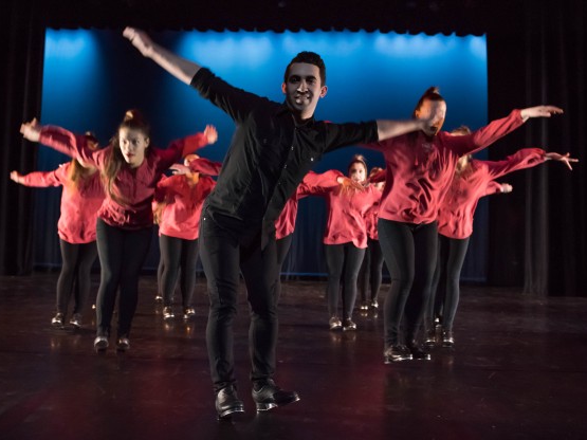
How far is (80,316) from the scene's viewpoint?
4535mm

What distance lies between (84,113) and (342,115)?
427 centimetres

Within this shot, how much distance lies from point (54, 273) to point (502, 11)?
26.1ft

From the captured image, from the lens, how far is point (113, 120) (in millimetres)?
9989

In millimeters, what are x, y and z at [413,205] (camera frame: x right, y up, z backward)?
(691, 83, -3572)

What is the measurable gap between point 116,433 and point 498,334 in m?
3.55

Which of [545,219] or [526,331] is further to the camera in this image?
[545,219]

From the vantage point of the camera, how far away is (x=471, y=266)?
9800 millimetres

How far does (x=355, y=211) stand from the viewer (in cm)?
506

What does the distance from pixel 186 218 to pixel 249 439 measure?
3.13m

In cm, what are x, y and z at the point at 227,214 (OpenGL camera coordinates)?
(-27, 2, -247)

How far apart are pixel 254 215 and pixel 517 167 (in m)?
2.74

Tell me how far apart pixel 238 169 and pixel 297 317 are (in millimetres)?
3346

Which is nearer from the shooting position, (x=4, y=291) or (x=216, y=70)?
(x=4, y=291)

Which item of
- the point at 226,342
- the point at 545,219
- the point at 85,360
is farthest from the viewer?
the point at 545,219

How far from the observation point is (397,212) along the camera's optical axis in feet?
11.8

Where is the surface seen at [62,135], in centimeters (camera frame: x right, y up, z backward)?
(-147, 54, -381)

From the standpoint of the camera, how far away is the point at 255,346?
2622 millimetres

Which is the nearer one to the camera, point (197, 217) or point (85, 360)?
point (85, 360)

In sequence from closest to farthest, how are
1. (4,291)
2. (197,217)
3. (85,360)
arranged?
(85,360)
(197,217)
(4,291)

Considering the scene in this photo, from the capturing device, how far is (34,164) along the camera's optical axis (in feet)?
31.7

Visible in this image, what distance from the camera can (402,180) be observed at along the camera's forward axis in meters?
3.61

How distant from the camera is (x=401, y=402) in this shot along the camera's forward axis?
2.83 meters
